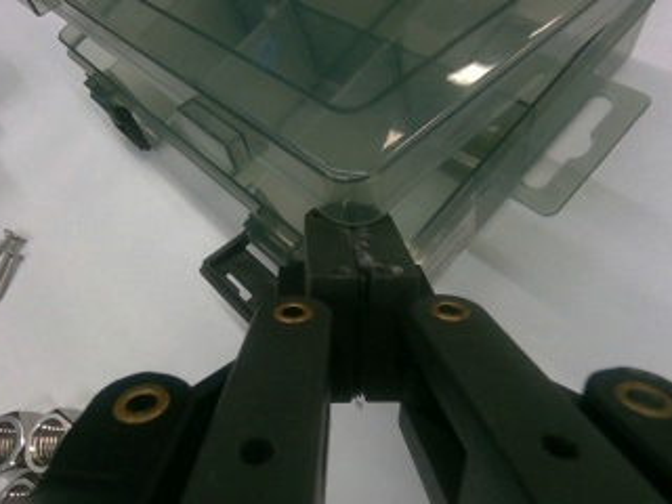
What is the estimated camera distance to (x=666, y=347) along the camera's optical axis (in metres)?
0.127

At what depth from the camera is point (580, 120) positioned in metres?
0.124

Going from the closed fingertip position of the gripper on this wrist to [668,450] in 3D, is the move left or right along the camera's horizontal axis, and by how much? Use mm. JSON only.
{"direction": "right", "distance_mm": 35}

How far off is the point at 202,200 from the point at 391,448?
0.121 meters

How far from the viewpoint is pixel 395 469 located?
5.16 inches

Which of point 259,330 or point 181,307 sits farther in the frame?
point 181,307

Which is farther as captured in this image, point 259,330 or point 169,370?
point 169,370

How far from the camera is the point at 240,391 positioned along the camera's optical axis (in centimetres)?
5.8

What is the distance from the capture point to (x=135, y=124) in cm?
19.6

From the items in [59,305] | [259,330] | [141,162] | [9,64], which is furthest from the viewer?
[9,64]

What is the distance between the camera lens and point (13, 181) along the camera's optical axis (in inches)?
9.19

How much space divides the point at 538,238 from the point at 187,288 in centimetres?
12.5

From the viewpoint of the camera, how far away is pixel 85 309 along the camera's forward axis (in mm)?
184

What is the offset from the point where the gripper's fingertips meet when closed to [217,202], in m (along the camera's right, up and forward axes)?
(-0.052, 0.027, 0.074)

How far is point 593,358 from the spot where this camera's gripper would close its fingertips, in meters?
0.075

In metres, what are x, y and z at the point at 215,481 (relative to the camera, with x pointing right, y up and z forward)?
(-0.012, -0.023, 0.045)

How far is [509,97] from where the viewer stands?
117 mm

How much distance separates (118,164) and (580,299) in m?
0.200

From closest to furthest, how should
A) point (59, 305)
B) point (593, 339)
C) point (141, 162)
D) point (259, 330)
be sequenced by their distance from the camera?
point (259, 330), point (593, 339), point (59, 305), point (141, 162)

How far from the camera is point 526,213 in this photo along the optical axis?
0.502 ft

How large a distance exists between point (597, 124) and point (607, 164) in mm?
37

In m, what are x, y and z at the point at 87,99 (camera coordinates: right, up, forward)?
(-0.137, 0.084, 0.243)

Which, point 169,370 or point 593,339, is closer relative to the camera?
point 593,339

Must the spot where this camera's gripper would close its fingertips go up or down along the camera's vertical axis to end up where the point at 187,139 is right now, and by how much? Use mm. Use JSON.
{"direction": "up", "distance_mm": 43}

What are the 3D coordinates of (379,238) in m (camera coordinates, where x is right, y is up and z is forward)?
(0.008, 0.003, 0.091)

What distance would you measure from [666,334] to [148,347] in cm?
16.6

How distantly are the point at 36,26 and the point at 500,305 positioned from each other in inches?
13.40
